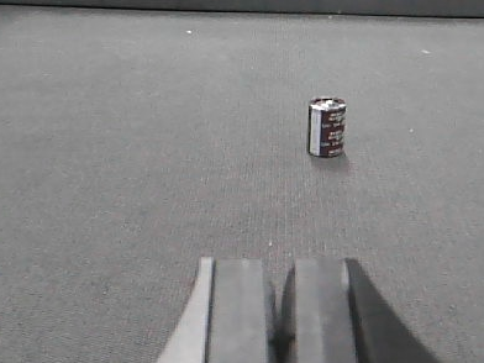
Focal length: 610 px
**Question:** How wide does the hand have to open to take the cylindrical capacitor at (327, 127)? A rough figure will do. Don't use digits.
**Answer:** Thirty millimetres.

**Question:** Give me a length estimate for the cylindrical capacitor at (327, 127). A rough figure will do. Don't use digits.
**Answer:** Forty-eight millimetres.

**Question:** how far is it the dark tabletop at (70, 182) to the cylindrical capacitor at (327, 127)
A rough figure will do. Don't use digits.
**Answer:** One hundred ninety-eight millimetres.

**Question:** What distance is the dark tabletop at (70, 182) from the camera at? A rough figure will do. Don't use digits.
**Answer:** Four hundred forty-nine millimetres.

